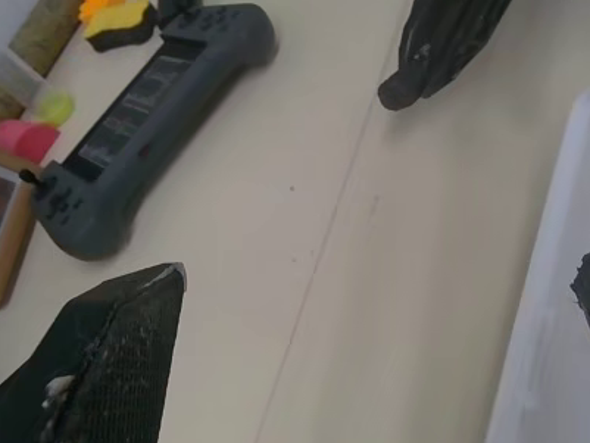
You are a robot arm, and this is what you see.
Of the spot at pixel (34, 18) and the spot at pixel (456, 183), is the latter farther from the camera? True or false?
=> false
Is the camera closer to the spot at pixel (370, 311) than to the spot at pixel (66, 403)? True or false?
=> false
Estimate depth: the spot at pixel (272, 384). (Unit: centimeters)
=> ~29 centimeters
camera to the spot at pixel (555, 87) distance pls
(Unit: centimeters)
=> ~29 centimeters
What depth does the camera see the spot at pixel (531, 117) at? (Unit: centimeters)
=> ~29 centimeters
